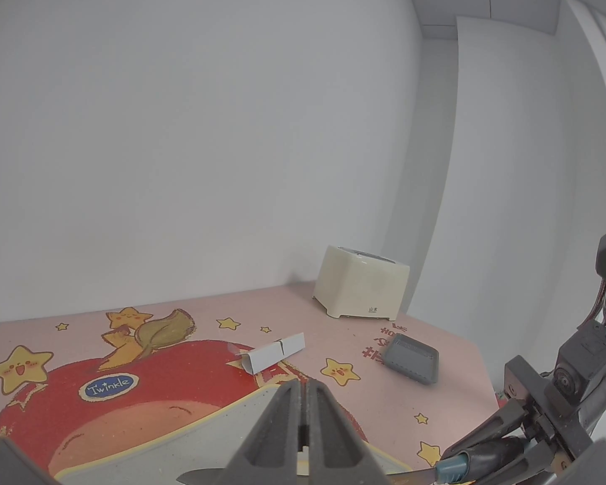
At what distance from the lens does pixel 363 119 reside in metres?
0.79

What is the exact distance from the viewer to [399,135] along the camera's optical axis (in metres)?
0.97

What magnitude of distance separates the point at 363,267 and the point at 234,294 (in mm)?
305

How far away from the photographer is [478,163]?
788 mm

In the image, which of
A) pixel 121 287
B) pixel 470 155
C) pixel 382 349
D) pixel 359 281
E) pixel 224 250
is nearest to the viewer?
pixel 121 287

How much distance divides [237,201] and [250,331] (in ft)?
0.86

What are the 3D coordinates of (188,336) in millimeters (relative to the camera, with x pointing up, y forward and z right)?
(-134, 275, -167)

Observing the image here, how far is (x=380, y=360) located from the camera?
0.34 meters

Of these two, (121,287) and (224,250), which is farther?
(224,250)

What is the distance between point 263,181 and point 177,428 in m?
0.47

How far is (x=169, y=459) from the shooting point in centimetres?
9.9

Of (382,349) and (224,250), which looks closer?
(382,349)

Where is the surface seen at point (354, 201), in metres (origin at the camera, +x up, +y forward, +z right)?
(0.173, 0.897, 0.214)

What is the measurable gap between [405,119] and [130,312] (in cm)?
123.1

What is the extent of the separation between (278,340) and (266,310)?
0.14 metres

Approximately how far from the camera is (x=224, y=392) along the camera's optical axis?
0.637 ft

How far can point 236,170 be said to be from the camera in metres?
0.42

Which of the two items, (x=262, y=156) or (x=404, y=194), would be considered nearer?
(x=262, y=156)

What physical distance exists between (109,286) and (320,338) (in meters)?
0.38

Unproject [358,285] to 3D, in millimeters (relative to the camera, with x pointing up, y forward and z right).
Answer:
(-99, 494, 130)

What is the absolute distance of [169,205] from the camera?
32.9 centimetres

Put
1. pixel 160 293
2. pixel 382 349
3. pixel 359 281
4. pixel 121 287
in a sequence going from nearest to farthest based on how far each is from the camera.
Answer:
pixel 121 287, pixel 160 293, pixel 382 349, pixel 359 281

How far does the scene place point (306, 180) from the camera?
620mm
